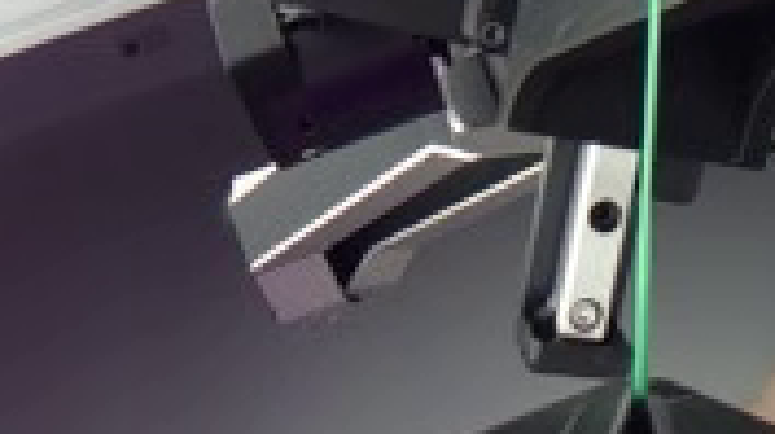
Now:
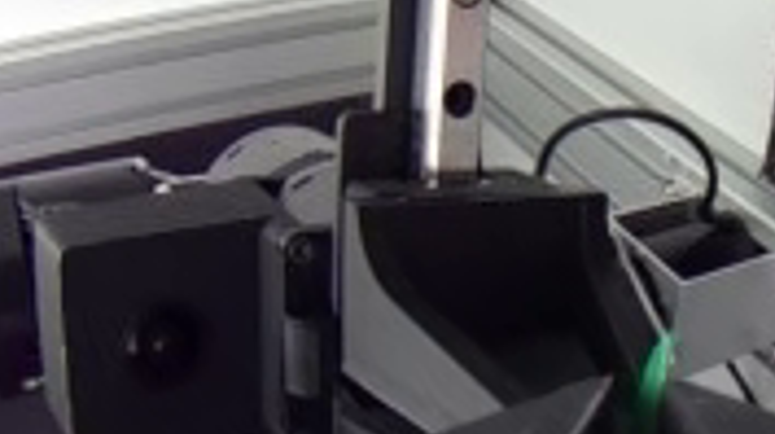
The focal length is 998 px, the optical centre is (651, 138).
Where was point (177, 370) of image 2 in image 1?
out of view
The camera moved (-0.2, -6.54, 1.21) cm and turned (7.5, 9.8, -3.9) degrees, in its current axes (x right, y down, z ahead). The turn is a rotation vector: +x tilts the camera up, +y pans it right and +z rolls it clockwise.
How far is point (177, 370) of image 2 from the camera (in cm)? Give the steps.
Same point in image 1: out of view, so can't triangulate
Estimated depth ≈ 17.4 cm
